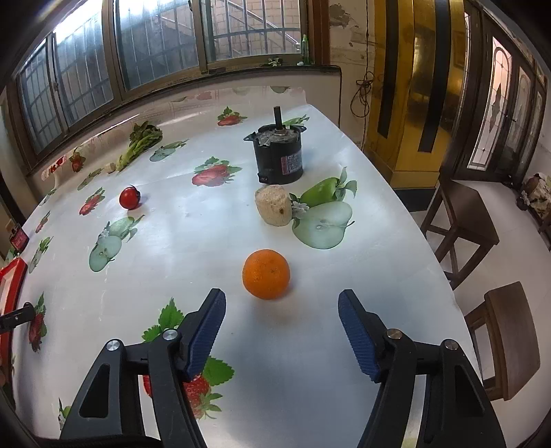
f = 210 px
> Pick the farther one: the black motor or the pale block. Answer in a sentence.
Comparing the pale block and the black motor, the more distant object is the black motor.
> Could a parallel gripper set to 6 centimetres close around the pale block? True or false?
True
